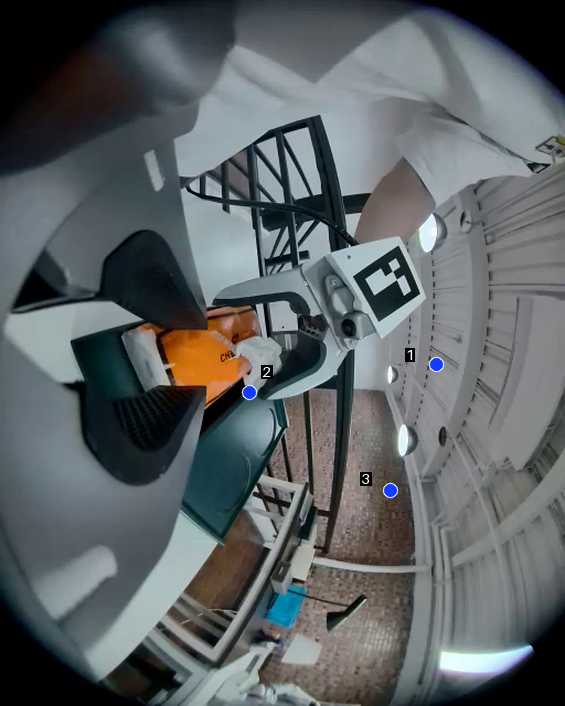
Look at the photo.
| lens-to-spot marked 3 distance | 240 cm |
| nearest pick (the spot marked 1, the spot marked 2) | the spot marked 2 |
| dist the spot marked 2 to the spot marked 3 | 398 cm |
